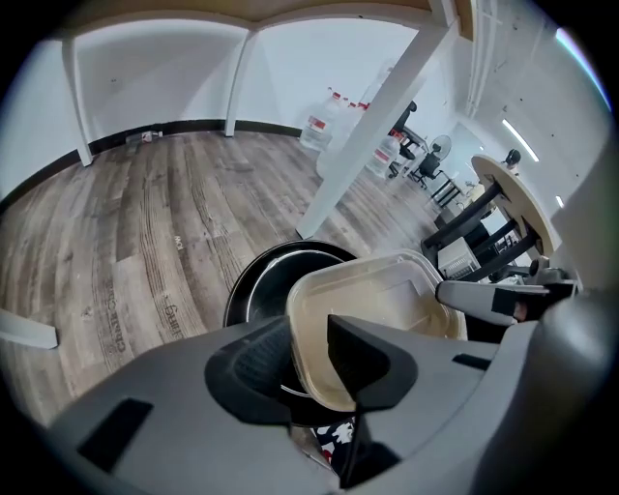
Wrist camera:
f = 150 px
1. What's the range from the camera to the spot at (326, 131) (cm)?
108.7 cm
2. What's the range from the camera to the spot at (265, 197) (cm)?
61.5 cm
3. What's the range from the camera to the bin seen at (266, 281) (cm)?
18.0 cm
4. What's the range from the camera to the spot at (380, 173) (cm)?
168.2 cm
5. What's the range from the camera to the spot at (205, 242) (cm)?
40.4 cm
